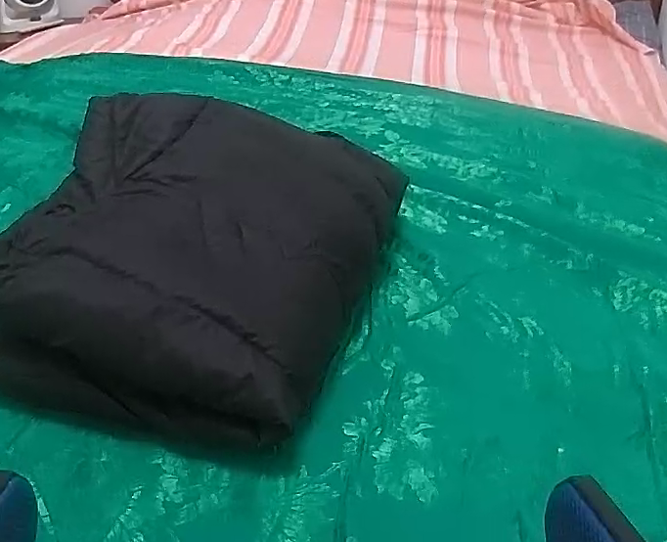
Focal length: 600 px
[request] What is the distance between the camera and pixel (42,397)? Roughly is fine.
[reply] Approx. 0.4 meters.
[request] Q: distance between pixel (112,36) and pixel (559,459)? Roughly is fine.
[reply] Approx. 1.5 meters.
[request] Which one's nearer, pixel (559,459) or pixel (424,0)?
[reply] Pixel (559,459).
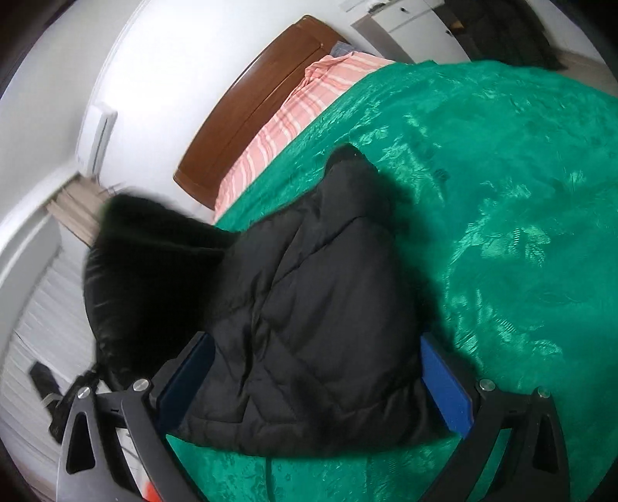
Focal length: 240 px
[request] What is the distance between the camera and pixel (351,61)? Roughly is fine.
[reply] Approx. 1.1 meters.
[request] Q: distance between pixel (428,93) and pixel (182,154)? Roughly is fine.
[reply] Approx. 2.3 meters.
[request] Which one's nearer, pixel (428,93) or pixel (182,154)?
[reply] Pixel (428,93).
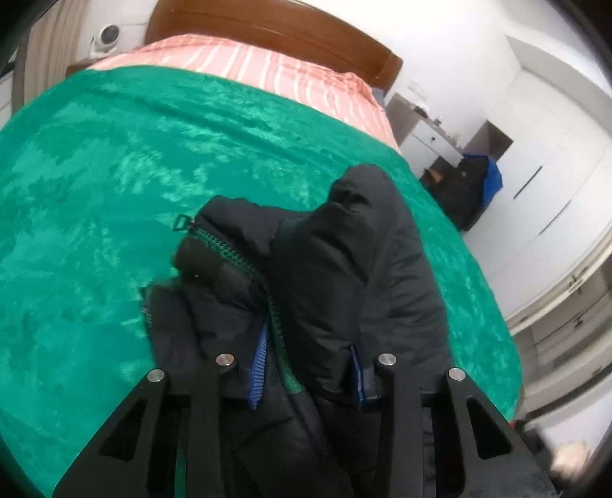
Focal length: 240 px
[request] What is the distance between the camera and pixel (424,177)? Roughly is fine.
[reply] Approx. 1.9 meters.
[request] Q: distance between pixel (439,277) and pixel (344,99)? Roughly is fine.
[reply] Approx. 1.3 meters.
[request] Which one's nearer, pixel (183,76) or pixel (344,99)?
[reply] Pixel (183,76).
